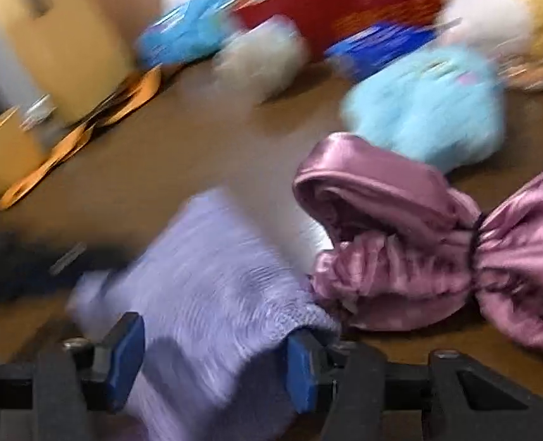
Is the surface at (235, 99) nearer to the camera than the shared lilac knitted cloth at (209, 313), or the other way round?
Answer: The shared lilac knitted cloth at (209, 313).
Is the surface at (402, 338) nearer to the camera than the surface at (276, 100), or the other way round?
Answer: The surface at (402, 338).
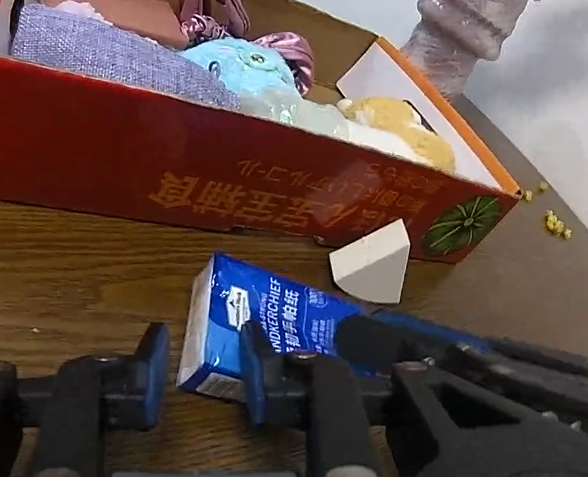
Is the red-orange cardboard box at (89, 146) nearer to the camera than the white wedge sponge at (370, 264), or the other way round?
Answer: The red-orange cardboard box.
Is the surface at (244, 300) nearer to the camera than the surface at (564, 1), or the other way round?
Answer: The surface at (244, 300).
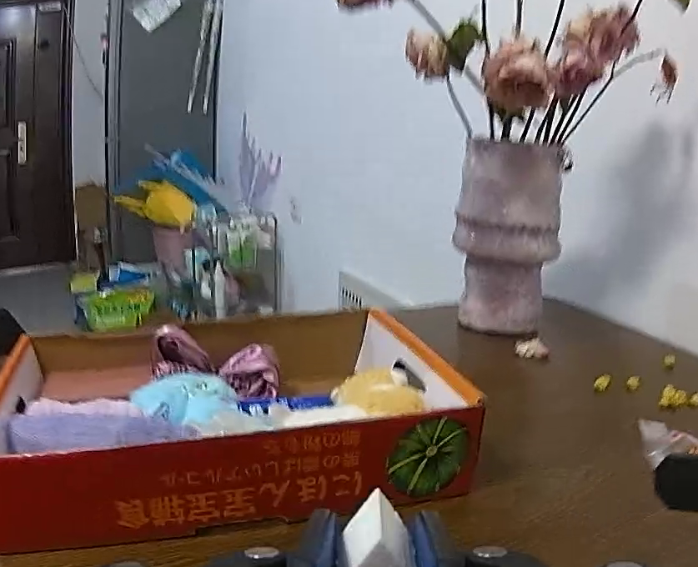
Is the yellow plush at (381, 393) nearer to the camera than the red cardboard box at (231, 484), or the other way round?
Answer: The red cardboard box.
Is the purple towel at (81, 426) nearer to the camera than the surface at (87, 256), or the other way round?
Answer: The purple towel at (81, 426).
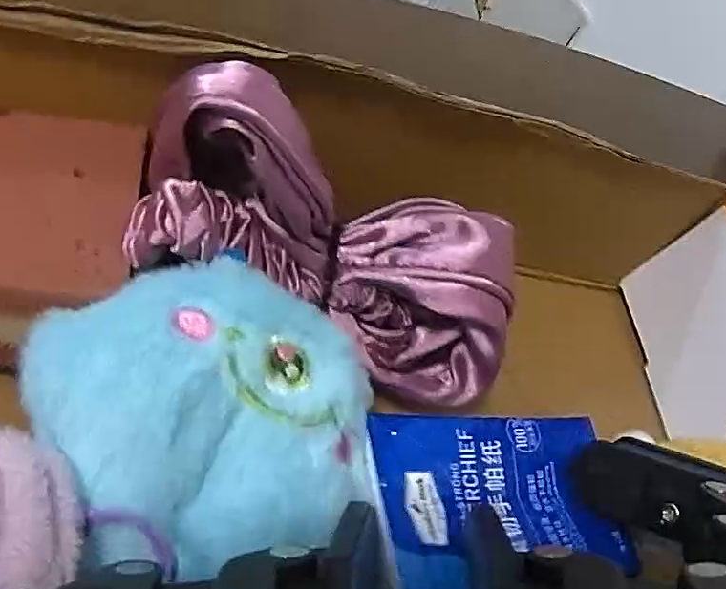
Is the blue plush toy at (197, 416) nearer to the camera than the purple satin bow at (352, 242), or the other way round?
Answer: The blue plush toy.
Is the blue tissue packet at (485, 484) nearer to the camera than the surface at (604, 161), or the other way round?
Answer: The blue tissue packet at (485, 484).
